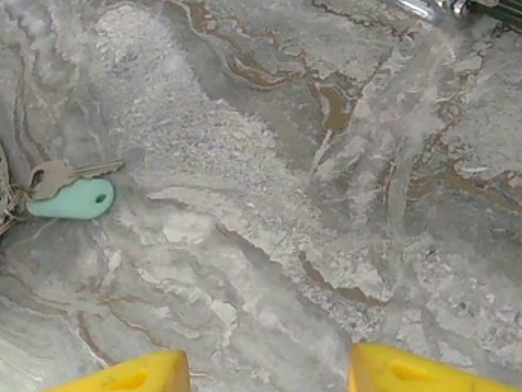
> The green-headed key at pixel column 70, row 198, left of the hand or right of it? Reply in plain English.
Confirmed: left.
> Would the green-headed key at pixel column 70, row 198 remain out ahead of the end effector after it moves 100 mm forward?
yes
